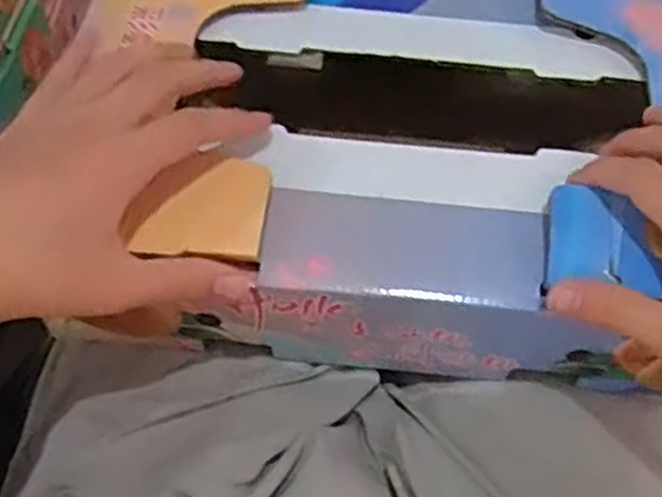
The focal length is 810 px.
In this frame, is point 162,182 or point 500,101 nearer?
point 162,182

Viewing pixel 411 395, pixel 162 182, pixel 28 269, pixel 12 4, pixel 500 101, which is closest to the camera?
pixel 28 269

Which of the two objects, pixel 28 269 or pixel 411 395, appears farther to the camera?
pixel 411 395

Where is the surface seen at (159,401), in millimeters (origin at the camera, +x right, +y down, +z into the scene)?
(-99, 89, 464)

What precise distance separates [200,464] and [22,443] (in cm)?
14.1

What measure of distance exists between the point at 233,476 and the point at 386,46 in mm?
267

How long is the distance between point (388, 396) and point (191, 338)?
119mm

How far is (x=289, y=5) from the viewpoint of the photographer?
1.709 feet

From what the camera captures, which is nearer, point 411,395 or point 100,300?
point 100,300

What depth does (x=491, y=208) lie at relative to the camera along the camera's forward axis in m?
0.43

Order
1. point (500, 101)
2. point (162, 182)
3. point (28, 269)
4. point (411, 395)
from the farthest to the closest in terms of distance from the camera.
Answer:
point (500, 101), point (411, 395), point (162, 182), point (28, 269)

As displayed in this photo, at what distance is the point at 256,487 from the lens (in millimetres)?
415

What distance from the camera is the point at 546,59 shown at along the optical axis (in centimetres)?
48.9

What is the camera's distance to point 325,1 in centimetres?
52.6

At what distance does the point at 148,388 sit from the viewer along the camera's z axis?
471 mm

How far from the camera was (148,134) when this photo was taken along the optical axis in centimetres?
39.5

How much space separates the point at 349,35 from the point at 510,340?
21.1 centimetres

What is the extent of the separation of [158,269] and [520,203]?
0.19 metres

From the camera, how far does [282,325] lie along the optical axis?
46.5 centimetres

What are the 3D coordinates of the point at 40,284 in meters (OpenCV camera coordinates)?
(-0.131, 0.017, 0.369)

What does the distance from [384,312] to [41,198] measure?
173 mm

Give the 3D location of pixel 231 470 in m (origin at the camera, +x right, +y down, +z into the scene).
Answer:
(-0.053, 0.118, 0.421)

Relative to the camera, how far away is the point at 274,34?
0.51 metres
